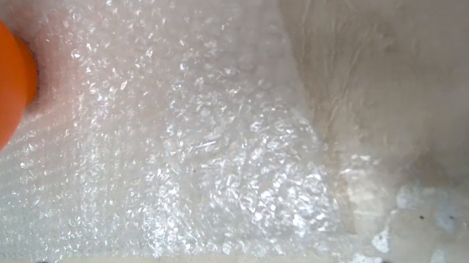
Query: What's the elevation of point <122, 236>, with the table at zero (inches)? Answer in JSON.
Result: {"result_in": 0.0}
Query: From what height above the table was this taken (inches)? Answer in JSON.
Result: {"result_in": 5.5}
